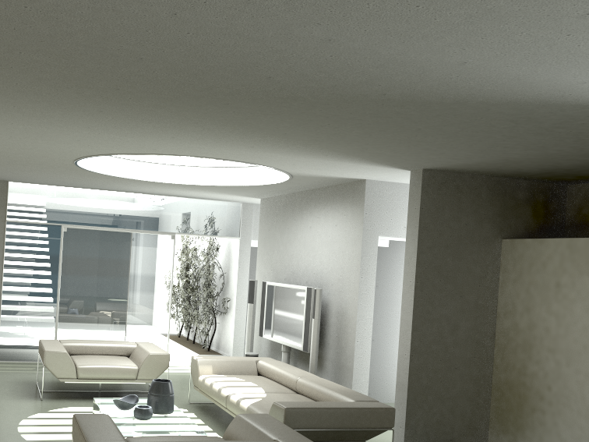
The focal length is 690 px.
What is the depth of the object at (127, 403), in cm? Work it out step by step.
Endpoints: (114, 404), (138, 398)
Actual size ≈ 24.4 cm
Size in the image = √((138 − 114)² + (404 − 398)²) = 25 px
Distance = focal length × actual size ÷ size in the image = 690 × 24.4 ÷ 25 = 673.4 cm
